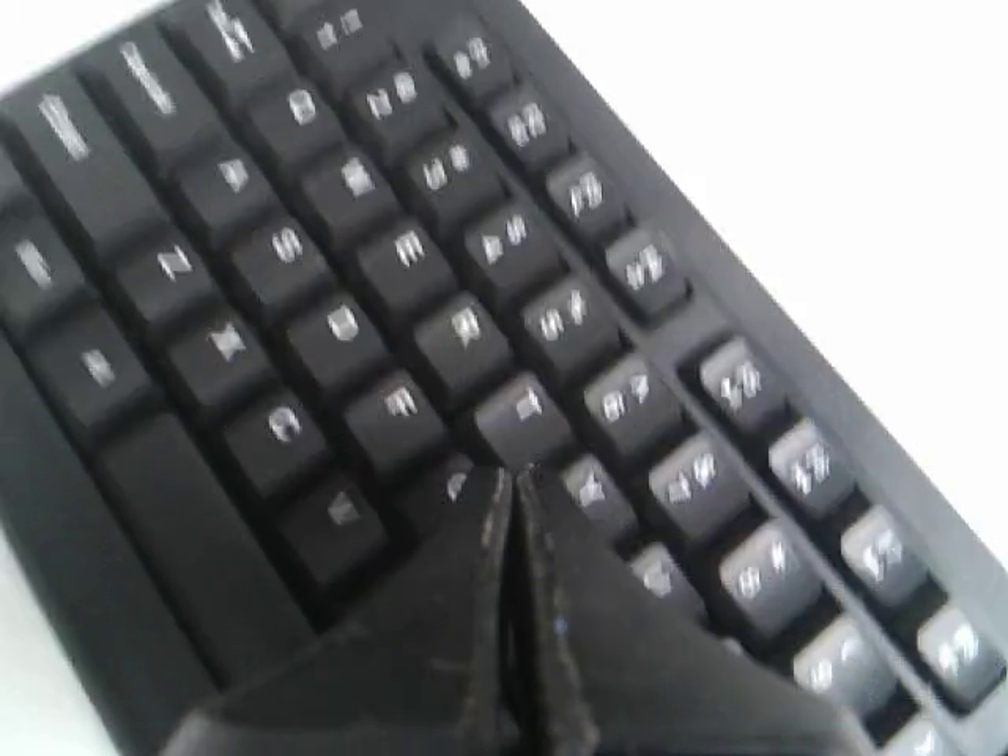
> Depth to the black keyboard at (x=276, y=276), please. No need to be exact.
About 6 in.
